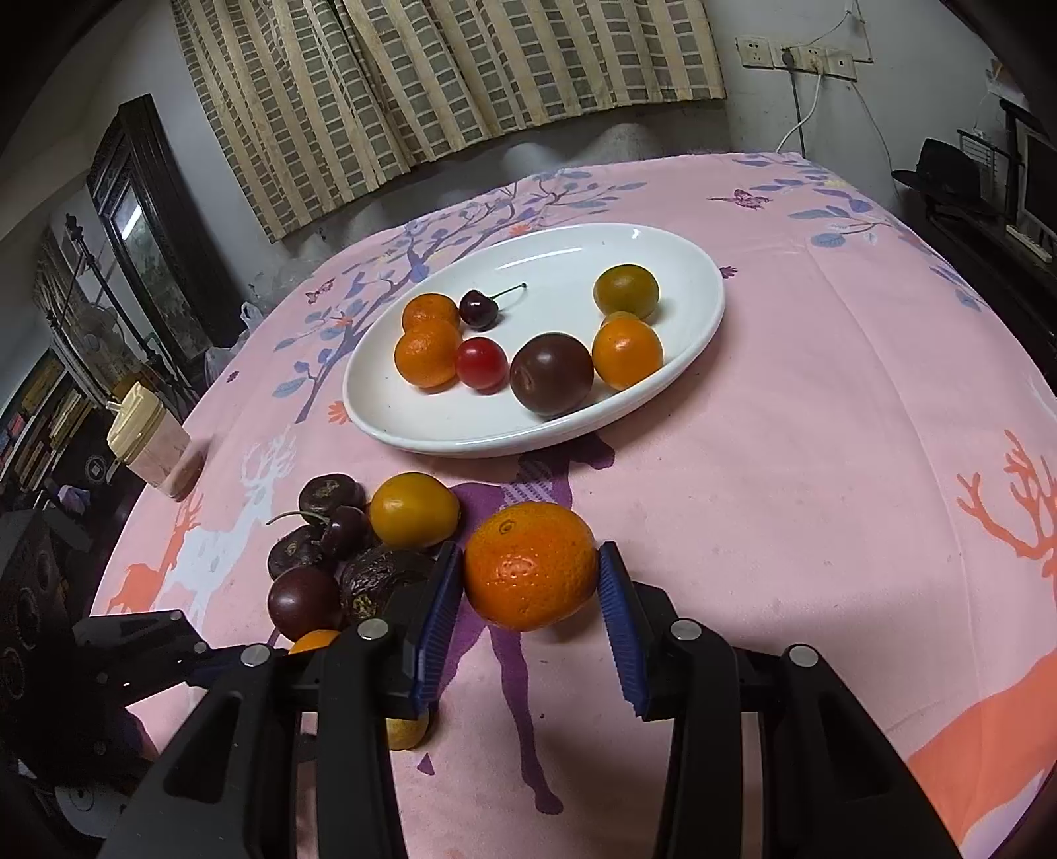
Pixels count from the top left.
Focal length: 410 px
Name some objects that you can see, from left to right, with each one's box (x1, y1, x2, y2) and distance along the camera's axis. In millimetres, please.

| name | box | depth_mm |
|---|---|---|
| dark red cherry | [319, 505, 369, 560] | 181 |
| wrinkled dark passion fruit | [337, 545, 434, 624] | 138 |
| white oval plate | [343, 223, 725, 457] | 311 |
| red cherry tomato | [455, 337, 508, 391] | 220 |
| dark red cherry | [459, 283, 527, 330] | 277 |

